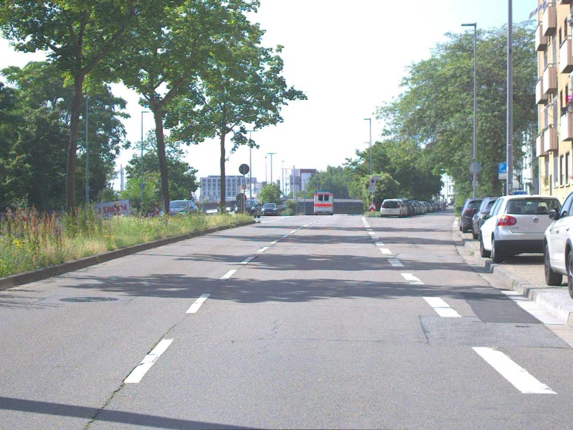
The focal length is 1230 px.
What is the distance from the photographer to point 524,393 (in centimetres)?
972

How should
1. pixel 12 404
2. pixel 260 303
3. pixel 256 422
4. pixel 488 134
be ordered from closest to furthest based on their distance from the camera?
pixel 256 422
pixel 12 404
pixel 260 303
pixel 488 134

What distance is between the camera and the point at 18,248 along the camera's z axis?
2179 centimetres

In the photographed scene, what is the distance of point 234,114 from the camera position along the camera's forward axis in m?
60.0

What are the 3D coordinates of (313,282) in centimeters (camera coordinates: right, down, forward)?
(47, 117, 2147)

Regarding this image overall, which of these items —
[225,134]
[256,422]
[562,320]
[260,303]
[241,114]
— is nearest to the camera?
[256,422]

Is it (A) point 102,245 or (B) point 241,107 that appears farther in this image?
(B) point 241,107

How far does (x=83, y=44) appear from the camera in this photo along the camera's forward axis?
3220cm

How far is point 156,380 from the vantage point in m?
10.2

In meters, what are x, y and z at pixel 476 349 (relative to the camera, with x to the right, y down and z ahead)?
(1.92, 1.35, 12.38)

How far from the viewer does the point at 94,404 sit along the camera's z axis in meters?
8.95

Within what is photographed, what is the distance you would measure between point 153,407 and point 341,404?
139 cm

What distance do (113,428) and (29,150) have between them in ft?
237

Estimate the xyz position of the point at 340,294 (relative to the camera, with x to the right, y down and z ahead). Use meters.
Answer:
(0.83, 1.22, 18.93)

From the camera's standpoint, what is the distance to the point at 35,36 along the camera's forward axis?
31.9 m

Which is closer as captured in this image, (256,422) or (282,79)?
(256,422)

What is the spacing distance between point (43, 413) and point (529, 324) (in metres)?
7.67

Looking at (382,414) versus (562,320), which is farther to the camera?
(562,320)

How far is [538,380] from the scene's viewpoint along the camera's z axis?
34.1 ft

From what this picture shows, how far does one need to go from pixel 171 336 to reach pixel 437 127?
67670mm

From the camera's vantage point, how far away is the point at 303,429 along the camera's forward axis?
817cm

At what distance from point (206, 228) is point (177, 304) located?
96.7 feet

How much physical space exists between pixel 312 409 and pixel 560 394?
6.88ft
